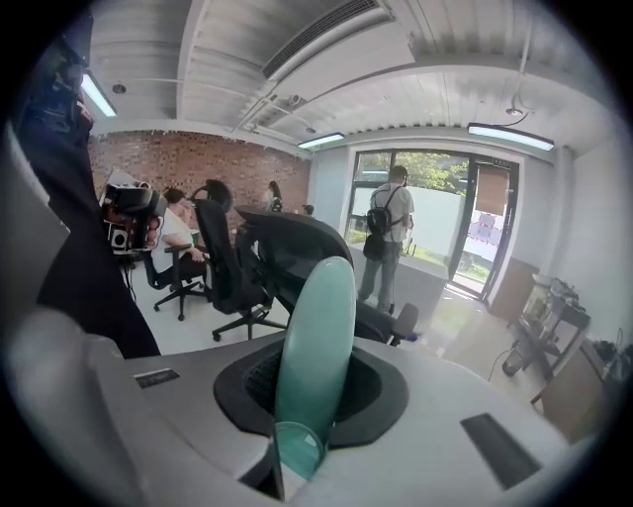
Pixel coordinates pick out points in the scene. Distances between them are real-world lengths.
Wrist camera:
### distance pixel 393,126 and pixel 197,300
The distance of pixel 393,126 from pixel 197,300 is about 6.68 m.

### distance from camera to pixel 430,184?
The camera is separated from pixel 430,184 by 3.75 m.

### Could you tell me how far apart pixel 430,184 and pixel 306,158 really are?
Measured in 3D, the distance from pixel 430,184 to pixel 306,158 is 5.22 m.

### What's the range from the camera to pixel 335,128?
Along the camera's viewing axis, pixel 335,128 is 4.36 m out.

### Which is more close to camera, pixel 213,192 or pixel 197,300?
In the depth comparison of pixel 213,192 and pixel 197,300, the closer one is pixel 213,192.

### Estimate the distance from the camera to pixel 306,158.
Pixel 306,158 appears at a camera distance of 6.29 m.

